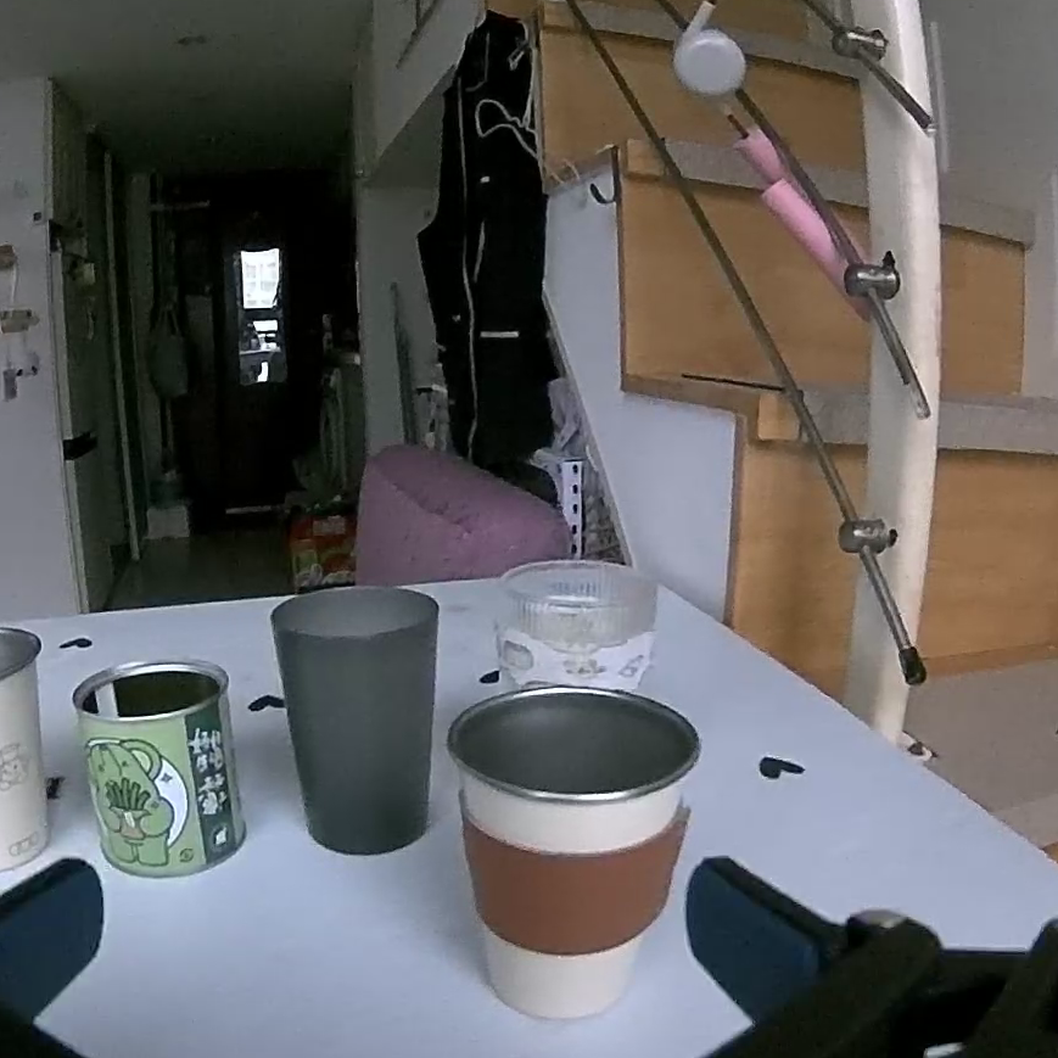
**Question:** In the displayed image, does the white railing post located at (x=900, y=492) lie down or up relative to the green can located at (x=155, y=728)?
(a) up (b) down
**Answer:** a

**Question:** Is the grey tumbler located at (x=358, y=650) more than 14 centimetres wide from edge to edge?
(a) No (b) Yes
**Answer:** a

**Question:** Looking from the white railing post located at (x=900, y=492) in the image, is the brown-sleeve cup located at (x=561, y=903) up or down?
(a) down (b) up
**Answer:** a

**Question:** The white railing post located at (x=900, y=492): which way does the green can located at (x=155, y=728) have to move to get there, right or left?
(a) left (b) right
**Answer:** b

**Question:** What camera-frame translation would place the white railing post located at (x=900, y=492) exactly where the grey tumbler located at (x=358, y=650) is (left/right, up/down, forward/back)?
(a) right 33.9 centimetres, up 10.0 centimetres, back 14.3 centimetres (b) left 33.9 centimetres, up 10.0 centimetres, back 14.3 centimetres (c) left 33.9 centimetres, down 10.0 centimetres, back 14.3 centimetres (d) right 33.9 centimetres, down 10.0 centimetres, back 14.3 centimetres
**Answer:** c

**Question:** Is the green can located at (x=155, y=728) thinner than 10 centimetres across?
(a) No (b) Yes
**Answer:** b

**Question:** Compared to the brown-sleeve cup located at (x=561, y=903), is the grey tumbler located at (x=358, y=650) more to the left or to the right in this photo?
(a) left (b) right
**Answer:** a

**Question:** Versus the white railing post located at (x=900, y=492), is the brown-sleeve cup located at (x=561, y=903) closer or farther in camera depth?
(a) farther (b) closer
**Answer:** b

